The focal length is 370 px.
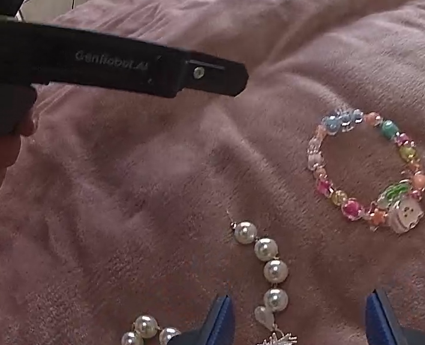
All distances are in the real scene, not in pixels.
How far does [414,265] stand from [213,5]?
0.32m

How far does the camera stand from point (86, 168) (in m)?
0.26

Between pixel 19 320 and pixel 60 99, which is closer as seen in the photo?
pixel 19 320

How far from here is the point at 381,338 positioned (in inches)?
3.37

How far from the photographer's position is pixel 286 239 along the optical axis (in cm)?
18.2

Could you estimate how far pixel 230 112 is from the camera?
269 mm

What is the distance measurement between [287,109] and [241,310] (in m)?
0.14

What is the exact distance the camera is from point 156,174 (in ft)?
0.79

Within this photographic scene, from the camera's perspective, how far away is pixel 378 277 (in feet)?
0.52

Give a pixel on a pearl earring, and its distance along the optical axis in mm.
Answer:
(277, 300), 161 mm

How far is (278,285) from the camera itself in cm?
17.0

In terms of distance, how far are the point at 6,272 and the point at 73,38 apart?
178 mm

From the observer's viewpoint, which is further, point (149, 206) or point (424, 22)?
point (424, 22)

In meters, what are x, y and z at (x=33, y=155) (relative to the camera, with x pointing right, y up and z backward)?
(-0.154, 0.017, -0.287)

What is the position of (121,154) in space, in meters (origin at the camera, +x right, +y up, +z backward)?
(-0.068, 0.013, -0.266)

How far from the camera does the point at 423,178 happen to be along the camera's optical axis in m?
0.18

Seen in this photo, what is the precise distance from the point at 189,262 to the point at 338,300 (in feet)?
0.26

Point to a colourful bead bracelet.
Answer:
(366, 173)

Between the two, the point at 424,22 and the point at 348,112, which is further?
the point at 424,22
